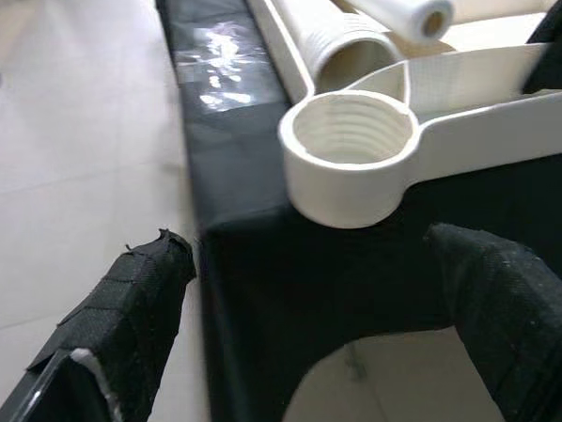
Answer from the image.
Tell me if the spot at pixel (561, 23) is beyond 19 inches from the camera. nope
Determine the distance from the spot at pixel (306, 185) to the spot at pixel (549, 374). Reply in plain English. Straight-line distance, the spot at pixel (306, 185) to the spot at pixel (549, 374): 11.5 centimetres.
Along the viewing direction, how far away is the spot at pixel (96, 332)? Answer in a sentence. The z-distance from the camera to the spot at pixel (96, 332) is 6.4 centimetres.
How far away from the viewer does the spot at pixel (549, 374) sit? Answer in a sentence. The z-distance from the camera to the spot at pixel (549, 374) is 6.2 centimetres.
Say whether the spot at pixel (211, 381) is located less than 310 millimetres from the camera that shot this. yep
